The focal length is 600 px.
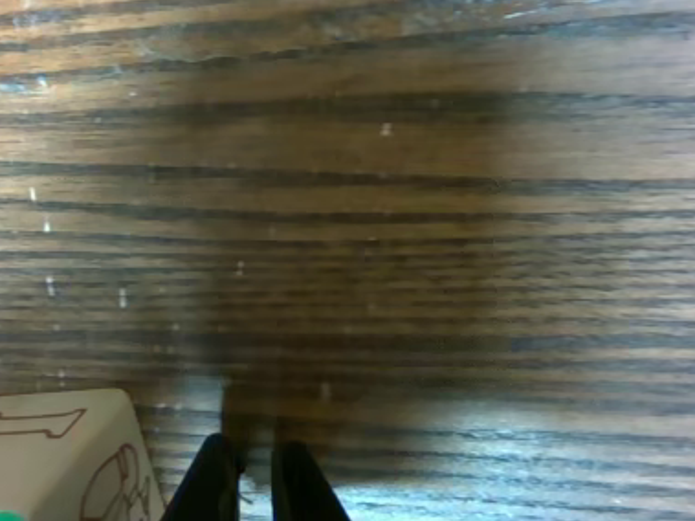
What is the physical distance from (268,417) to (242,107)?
0.050 meters

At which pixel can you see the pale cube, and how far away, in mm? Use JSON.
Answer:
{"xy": [48, 463], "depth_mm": 79}

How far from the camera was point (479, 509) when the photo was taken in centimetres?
9.9

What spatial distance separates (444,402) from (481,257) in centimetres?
2.4

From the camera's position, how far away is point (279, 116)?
0.082 metres

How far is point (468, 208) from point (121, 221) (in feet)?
0.169

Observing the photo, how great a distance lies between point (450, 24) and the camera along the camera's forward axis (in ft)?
0.253

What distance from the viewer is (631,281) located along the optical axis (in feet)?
0.281

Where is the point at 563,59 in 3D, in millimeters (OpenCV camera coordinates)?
(27, -25, 78)

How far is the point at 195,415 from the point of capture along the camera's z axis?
98mm

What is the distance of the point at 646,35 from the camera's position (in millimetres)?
76

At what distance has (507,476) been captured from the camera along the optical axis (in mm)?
97

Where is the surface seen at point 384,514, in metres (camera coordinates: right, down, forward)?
(0.006, 0.042, 0.101)

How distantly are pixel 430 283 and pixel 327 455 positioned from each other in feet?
0.112

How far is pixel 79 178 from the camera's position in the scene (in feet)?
0.286
